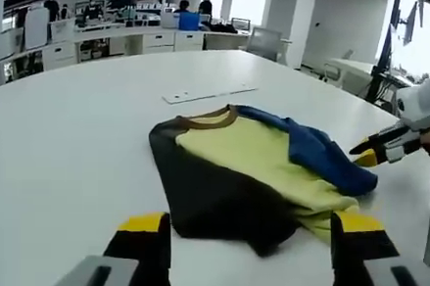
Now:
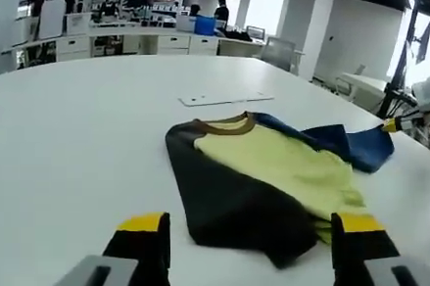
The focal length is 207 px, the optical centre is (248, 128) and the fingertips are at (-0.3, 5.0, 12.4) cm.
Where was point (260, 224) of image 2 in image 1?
[240, 215]
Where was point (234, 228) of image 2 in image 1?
[217, 220]
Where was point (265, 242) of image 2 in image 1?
[247, 231]
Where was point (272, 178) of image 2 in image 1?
[252, 169]
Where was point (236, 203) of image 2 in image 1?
[218, 195]
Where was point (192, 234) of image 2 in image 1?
[176, 227]
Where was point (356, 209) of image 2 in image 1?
[339, 196]
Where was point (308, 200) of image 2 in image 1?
[288, 189]
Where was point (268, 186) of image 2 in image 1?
[248, 177]
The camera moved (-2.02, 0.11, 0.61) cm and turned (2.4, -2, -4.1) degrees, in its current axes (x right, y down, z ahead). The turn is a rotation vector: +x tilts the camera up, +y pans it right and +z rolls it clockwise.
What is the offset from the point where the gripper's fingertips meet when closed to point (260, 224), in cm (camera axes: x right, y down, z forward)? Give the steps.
In image 1: (240, 215)
Lens distortion: too large to triangulate
Estimated depth ≈ 19.2 cm
Right of the camera ≈ 1.2 cm
Down from the camera ≈ 9.6 cm
Offset = (right, down, depth) − fingertips = (1.2, 9.6, 19.2) − (-0.3, 5.0, 12.4) = (1.5, 4.6, 6.8) cm
Would the fingertips close on that exact spot? no
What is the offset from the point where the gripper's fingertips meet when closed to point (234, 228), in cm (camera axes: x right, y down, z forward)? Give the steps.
In image 1: (217, 220)
Lens distortion: too large to triangulate
Estimated depth ≈ 19.1 cm
Right of the camera ≈ -1.4 cm
Down from the camera ≈ 10.1 cm
Offset = (right, down, depth) − fingertips = (-1.4, 10.1, 19.1) − (-0.3, 5.0, 12.4) = (-1.1, 5.1, 6.7) cm
Would the fingertips close on that exact spot? no
